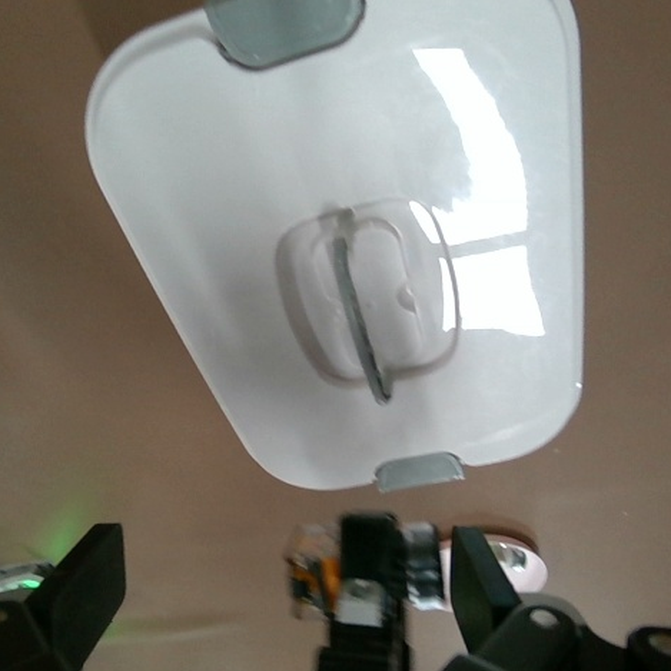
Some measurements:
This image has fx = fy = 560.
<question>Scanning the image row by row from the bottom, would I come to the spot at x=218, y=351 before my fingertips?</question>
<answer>No</answer>
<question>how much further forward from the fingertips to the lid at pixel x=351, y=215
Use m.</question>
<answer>0.136</answer>
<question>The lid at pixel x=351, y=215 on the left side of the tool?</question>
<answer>No</answer>
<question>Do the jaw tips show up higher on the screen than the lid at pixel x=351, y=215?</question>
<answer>No</answer>
